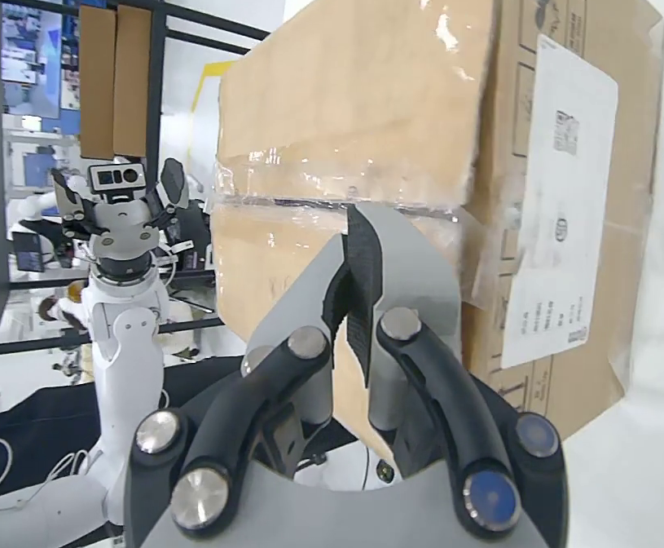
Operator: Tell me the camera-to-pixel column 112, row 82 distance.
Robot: 798 mm
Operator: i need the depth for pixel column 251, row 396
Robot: 75 mm
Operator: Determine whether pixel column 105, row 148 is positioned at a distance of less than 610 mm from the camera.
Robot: no
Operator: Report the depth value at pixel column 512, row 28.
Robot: 128 mm
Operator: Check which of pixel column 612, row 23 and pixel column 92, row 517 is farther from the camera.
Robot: pixel column 92, row 517
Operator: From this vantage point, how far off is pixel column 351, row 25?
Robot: 194 mm
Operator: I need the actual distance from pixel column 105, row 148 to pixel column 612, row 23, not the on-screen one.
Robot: 932 mm
